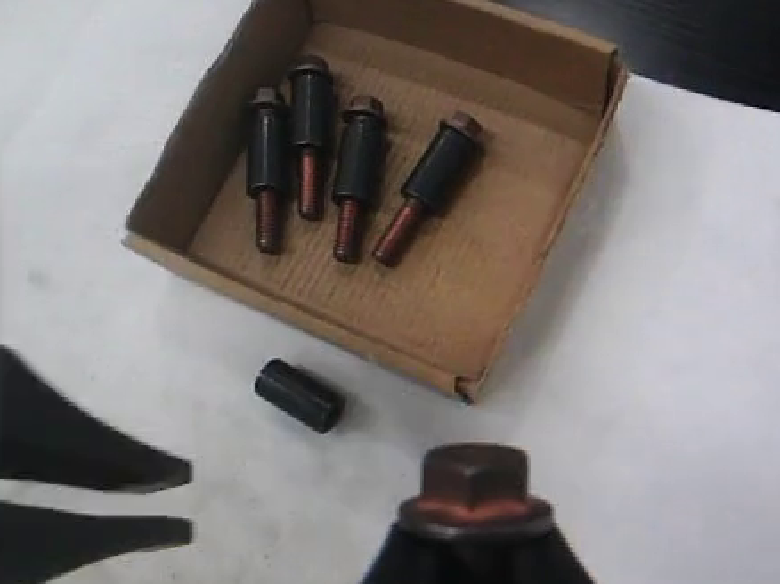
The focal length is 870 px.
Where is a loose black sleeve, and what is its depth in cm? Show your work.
Pixel: (296, 396)
Opposite edges: (262, 369), (340, 419)
Span in pixels = √((340 - 262)² + (419 - 369)²) = 93 px
Real span ≈ 3.8 cm
Depth = focal length × real span / span in pixels = 870 × 3.8 / 93 = 35.5 cm
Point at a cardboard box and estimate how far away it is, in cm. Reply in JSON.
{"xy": [296, 308], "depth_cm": 33.9}
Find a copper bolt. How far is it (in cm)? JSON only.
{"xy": [474, 490], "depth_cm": 10.6}
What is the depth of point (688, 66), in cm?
38.8
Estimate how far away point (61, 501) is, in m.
0.359
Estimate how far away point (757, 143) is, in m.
0.375
